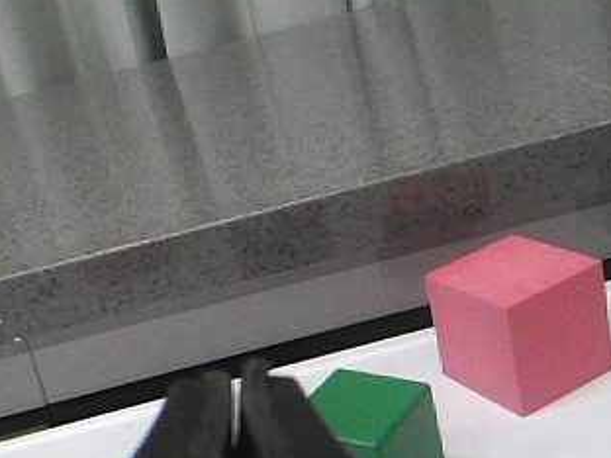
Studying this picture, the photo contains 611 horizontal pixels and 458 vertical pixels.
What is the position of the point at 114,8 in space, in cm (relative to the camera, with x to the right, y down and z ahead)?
(-22.2, -25.6, 110.1)

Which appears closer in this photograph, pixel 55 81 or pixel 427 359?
pixel 427 359

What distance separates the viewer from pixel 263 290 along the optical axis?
0.554 m

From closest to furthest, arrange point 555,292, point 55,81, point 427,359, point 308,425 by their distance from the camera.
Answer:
point 308,425 < point 555,292 < point 427,359 < point 55,81

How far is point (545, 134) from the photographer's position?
1.811 feet

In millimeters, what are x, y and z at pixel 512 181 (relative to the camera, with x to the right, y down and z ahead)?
(115, -27, 550)

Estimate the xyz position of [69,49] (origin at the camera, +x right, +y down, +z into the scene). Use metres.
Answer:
(-0.285, -0.217, 1.141)

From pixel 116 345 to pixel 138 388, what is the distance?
0.033 metres

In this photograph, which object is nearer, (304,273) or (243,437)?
(243,437)

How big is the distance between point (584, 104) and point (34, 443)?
379 millimetres

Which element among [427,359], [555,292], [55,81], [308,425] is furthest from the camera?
[55,81]

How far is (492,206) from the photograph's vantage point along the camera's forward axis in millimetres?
555

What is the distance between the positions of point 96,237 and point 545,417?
262mm

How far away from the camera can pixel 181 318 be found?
21.82 inches

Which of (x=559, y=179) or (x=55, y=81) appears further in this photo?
(x=55, y=81)

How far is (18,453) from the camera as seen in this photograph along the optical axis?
535 millimetres

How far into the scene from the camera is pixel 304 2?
1.135 meters

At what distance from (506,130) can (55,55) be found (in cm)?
71.5

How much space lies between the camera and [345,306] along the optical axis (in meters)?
0.569

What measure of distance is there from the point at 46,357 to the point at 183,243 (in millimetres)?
107

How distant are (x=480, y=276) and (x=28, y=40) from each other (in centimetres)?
78.3

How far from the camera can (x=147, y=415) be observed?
54.5 cm

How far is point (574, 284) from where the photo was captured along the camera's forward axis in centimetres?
47.1
